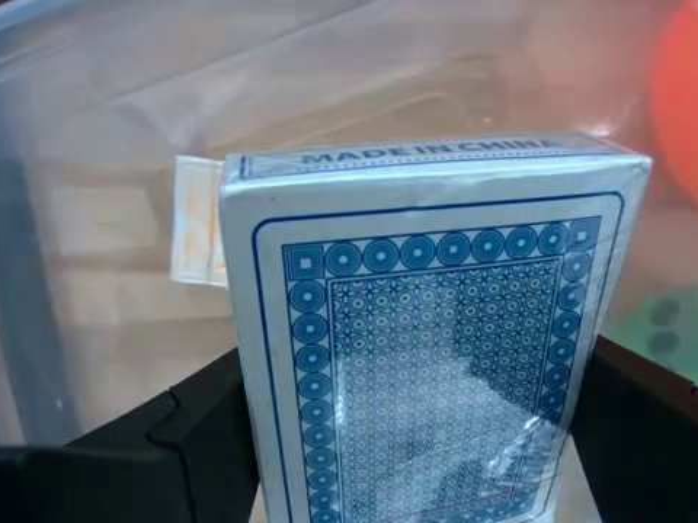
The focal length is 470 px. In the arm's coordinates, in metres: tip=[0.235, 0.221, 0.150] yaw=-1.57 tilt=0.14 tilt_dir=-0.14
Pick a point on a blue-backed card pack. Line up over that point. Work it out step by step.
Blue-backed card pack: at (431, 334)
Going straight down, the gripper lands at: (412, 348)
Gap right in the picture: about 0.000 m
Gap up in the picture: about 0.015 m
Picture right, in the arm's axes = (cos(yaw), sin(yaw)) = (cos(-1.57), sin(-1.57)) = (0.001, -1.000)
Picture up, in the arm's axes = (-sin(yaw), cos(yaw)) = (1.000, 0.001)
Move = gap right * picture right + gap up * picture up = 0.000 * (0.001, -1.000) + 0.015 * (1.000, 0.001) = (0.015, 0.000) m
Goal = tip + move = (0.235, 0.221) + (0.015, 0.000) = (0.250, 0.221) m
Length of the move = sqrt(0.015^2 + 0.000^2) = 0.015 m
Lined up before moving (within 0.02 m)? 0.015 < 0.02, so yes
